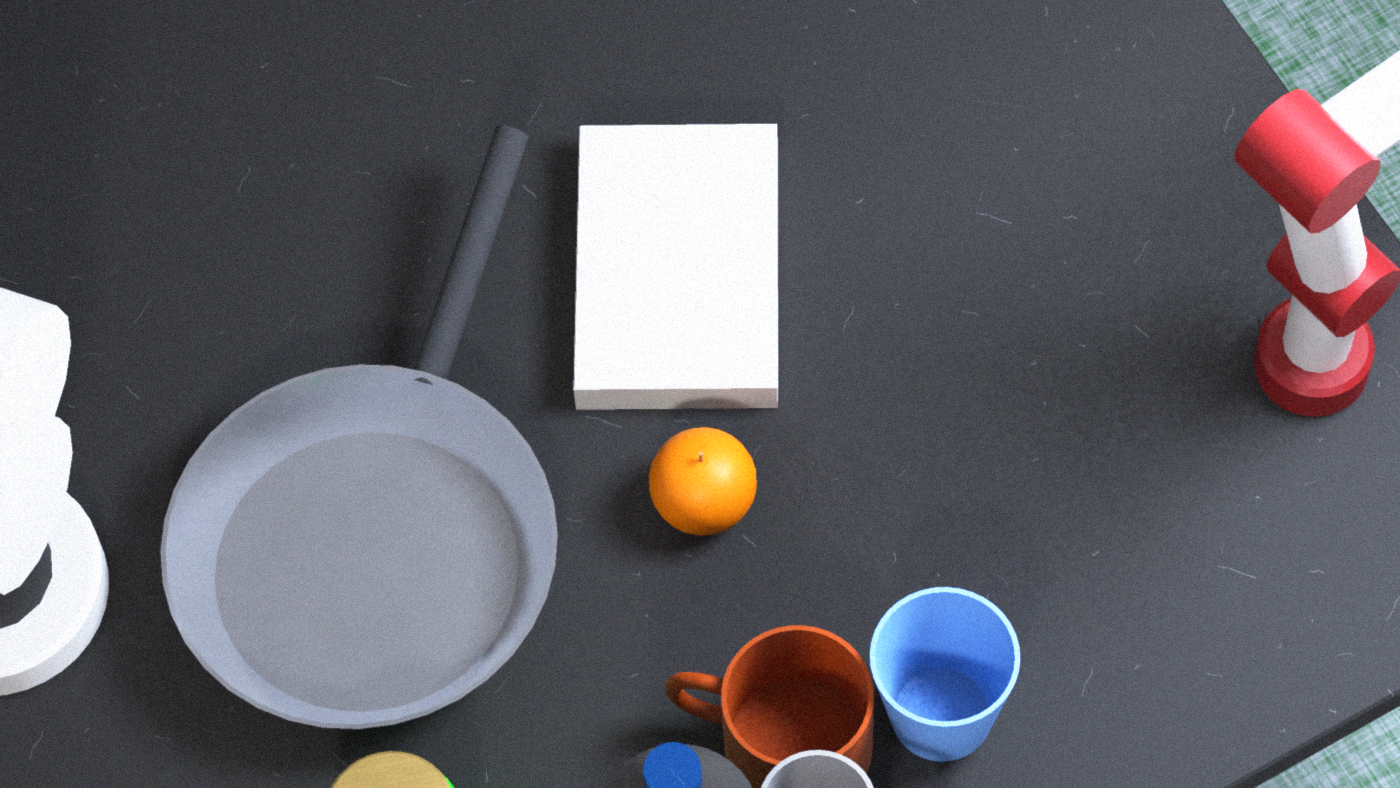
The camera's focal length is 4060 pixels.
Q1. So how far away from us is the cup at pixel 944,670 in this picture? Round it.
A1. 2.4 m or so.

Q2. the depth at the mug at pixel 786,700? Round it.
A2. Its depth is about 2.4 m.

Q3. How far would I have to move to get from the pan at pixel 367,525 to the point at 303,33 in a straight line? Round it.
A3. It comes to 0.4 m.

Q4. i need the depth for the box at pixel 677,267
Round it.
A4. Depth: 2.5 m.

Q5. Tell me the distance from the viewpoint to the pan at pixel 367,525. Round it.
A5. 2.5 m, roughly.

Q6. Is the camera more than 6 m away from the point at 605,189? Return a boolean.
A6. false

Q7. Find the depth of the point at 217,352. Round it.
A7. It's roughly 2.6 m from the lens.

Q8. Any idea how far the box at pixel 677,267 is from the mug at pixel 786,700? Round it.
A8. The distance is about 0.3 m.

